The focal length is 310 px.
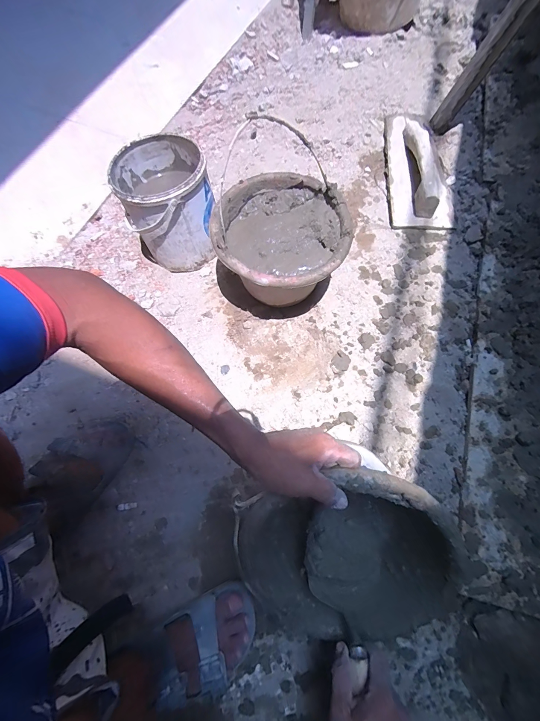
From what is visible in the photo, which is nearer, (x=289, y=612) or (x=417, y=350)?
(x=289, y=612)

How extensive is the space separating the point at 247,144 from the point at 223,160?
0.274 ft

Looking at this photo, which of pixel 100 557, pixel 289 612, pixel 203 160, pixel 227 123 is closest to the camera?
pixel 289 612

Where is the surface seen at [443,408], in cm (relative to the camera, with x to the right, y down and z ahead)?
(32.4, 9.0, 57.2)

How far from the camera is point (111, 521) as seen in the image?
0.52 meters

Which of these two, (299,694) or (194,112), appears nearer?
(299,694)

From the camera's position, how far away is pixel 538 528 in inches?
18.65

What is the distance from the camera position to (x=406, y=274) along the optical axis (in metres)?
0.69

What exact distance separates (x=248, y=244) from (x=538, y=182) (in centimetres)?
74.1

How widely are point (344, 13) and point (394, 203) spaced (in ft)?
2.67

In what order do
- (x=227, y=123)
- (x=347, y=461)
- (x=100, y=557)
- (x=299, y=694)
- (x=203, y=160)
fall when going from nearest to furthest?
(x=347, y=461), (x=299, y=694), (x=100, y=557), (x=203, y=160), (x=227, y=123)

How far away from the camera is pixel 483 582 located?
0.46 meters

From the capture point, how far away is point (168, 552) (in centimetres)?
50.6

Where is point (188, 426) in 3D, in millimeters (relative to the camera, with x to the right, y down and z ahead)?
(-153, 125, 582)

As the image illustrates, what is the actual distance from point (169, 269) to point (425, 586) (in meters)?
0.73

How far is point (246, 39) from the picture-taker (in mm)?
1034

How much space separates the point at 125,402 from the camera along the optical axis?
604 millimetres

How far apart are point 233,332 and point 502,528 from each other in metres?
0.57

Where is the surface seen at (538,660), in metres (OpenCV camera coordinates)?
(0.390, 0.436, 0.433)

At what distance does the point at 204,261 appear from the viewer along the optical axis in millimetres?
703

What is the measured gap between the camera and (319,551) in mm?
382

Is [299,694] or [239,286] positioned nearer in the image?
[299,694]

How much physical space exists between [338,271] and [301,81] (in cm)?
69.5
